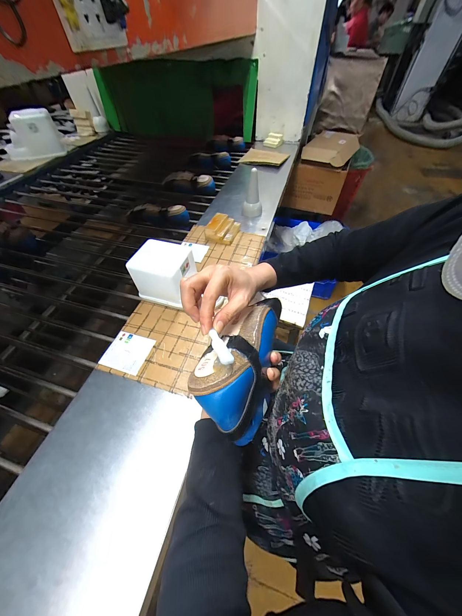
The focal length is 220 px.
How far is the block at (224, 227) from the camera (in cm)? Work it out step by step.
Endpoints: (205, 229), (240, 229)
Physical size ~ 10.4 cm
Size in the image = 240 - 205 = 35 px
Depth = focal length * physical size / size in the image = 220 * 10.4 / 35 = 65.4 cm
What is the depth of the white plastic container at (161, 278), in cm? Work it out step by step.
Endpoints: (130, 258), (195, 274)
Physical size ~ 14.8 cm
Size in the image = sqrt((195 - 130)**2 + (274 - 258)**2) = 67 px
Depth = focal length * physical size / size in the image = 220 * 14.8 / 67 = 48.6 cm
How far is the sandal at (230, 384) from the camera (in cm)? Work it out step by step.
Endpoints: (256, 302), (237, 446)
Physical size ~ 18.4 cm
Size in the image = sqrt((256 - 237)**2 + (446 - 302)**2) = 145 px
Depth = focal length * physical size / size in the image = 220 * 18.4 / 145 = 27.9 cm
